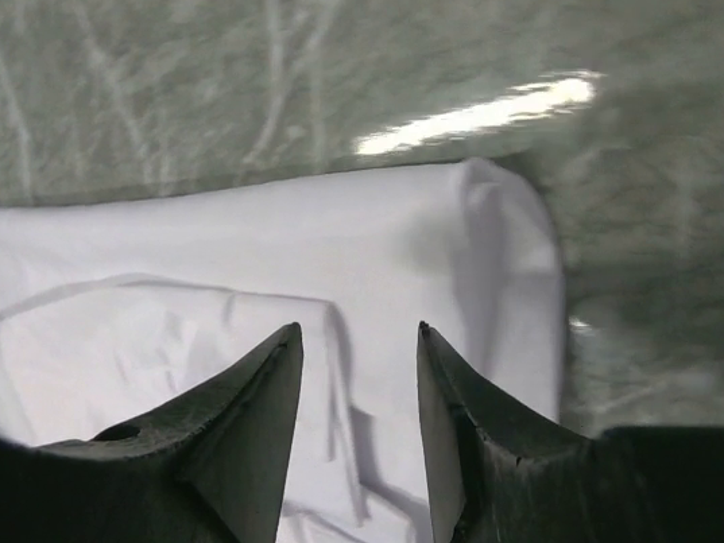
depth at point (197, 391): 9.8 cm
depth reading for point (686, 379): 14.2 cm
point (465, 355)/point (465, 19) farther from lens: Point (465, 355)
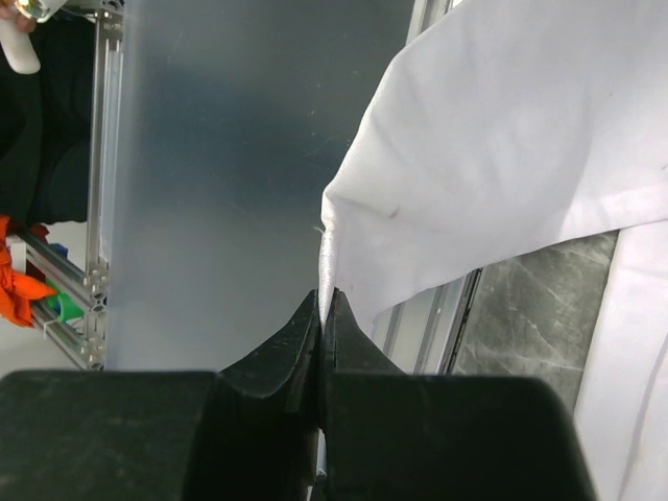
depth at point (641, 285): 22.2 cm
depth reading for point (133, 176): 53.5 cm
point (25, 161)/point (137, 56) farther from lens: Point (25, 161)
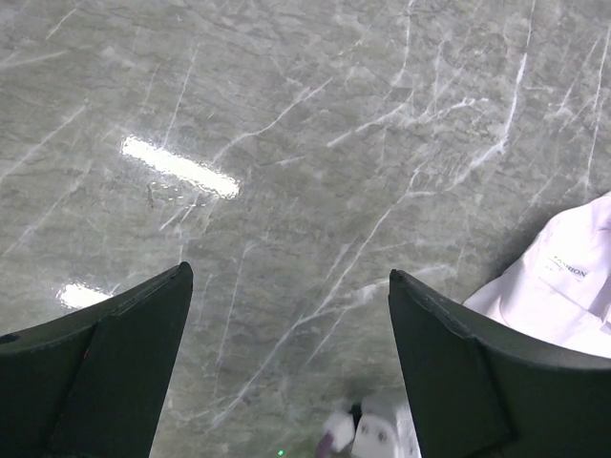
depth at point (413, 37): 33.1 cm
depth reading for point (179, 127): 28.4 cm
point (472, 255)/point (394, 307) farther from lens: Point (472, 255)
